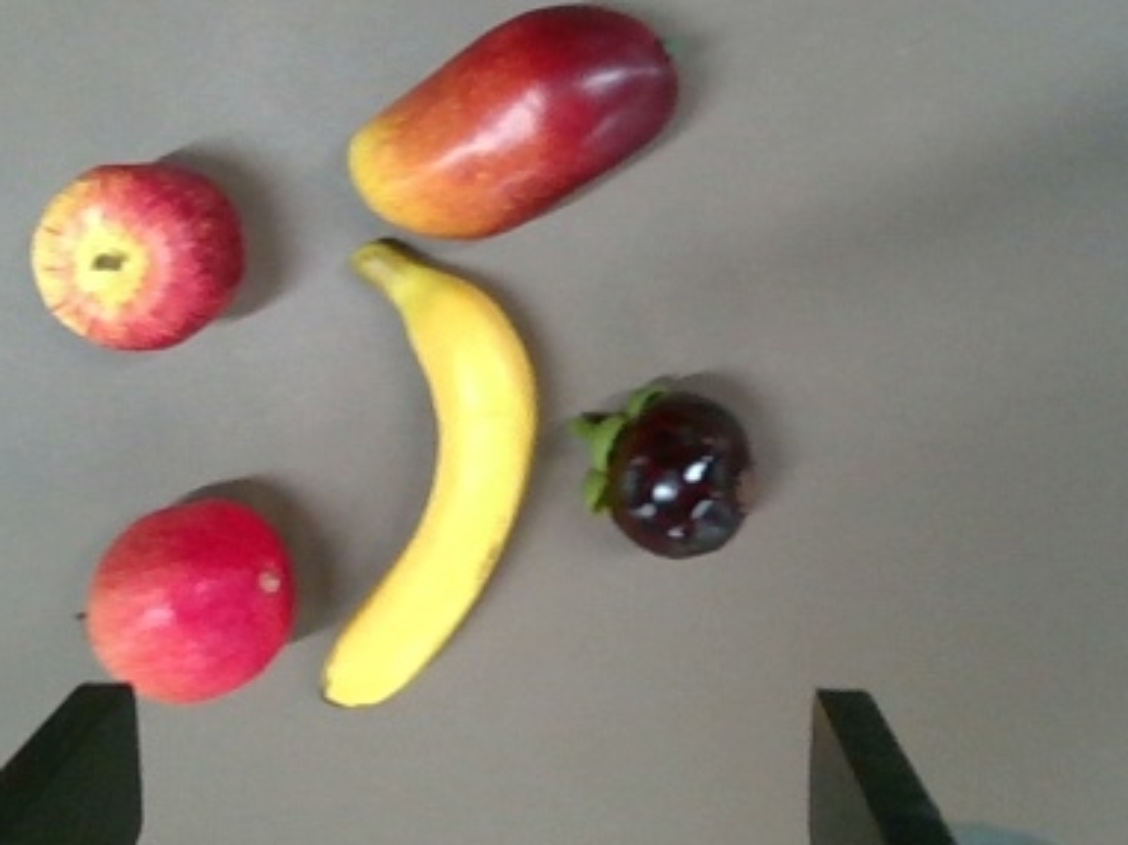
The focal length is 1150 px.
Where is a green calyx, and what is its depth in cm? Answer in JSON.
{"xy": [605, 440], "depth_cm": 43.2}
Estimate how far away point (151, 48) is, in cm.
45.1
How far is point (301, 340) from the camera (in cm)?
46.9
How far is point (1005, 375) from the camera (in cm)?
44.3
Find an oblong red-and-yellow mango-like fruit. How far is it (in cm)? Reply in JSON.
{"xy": [513, 119], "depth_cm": 38.8}
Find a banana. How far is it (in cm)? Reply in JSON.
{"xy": [443, 484], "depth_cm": 44.0}
